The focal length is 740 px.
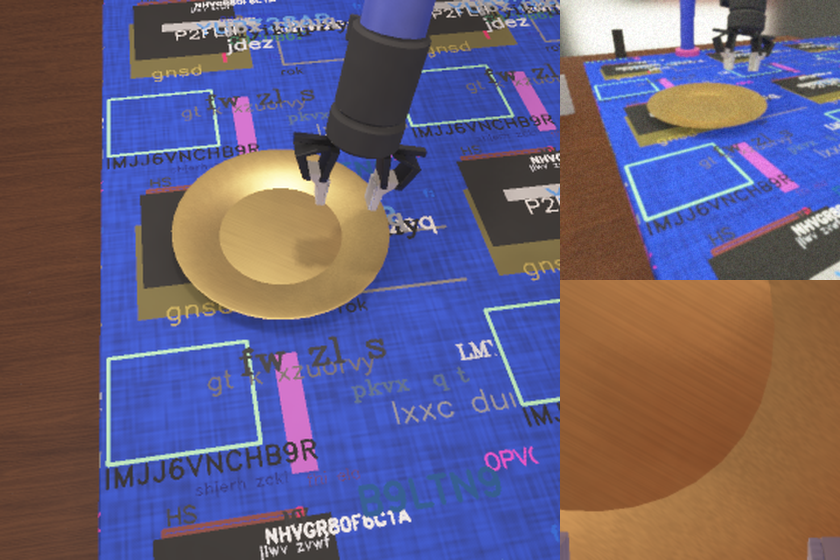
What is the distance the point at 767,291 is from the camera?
0.590 feet

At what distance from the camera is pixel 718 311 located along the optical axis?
186mm

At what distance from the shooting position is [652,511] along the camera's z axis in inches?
8.88

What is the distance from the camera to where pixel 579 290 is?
0.192 meters

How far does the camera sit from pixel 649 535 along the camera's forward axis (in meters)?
0.228
